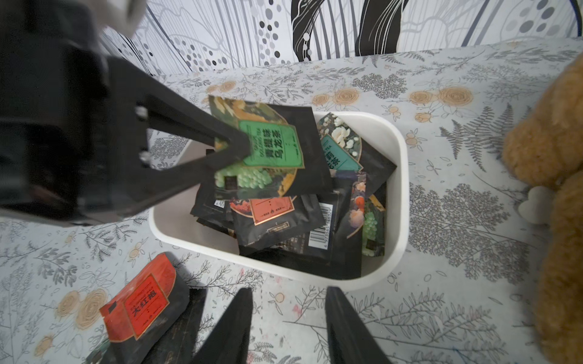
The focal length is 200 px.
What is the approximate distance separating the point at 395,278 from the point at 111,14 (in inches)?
9.99

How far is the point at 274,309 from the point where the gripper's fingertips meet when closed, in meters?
0.12

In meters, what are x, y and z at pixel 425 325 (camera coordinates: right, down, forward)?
(0.110, 0.107, 0.164)

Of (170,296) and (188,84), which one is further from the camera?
(188,84)

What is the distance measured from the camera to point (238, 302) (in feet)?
0.27

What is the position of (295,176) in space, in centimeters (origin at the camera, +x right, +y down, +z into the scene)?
(0.6, -0.4, 16.0)

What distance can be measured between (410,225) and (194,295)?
0.24 metres

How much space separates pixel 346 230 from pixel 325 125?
104mm

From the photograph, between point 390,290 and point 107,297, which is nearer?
point 390,290

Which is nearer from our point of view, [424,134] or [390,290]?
[390,290]

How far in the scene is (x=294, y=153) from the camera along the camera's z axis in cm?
16.6

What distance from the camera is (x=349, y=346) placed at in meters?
0.06

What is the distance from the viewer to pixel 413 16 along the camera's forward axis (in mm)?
336

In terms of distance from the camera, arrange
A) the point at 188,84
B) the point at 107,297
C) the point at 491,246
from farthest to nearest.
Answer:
the point at 188,84 → the point at 107,297 → the point at 491,246

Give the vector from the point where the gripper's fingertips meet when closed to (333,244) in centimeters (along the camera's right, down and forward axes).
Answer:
(3.7, -0.2, 7.6)

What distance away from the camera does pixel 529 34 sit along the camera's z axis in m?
0.31

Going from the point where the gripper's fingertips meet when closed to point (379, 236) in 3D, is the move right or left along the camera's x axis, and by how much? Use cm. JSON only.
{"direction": "right", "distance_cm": 8.2}

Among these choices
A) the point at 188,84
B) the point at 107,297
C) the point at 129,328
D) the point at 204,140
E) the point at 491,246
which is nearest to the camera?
the point at 204,140

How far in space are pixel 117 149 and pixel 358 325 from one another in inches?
4.58

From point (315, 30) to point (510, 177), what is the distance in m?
0.37

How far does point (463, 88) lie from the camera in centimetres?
28.5

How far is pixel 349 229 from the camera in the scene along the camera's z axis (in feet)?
0.57

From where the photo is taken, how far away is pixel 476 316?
0.16 m

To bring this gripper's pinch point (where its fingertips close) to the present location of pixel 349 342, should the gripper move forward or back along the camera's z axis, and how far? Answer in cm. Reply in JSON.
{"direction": "back", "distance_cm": 3.1}

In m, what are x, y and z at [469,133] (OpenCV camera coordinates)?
(0.218, -0.055, 0.246)

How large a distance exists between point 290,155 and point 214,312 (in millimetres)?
168

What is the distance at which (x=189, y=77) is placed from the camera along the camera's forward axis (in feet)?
1.69
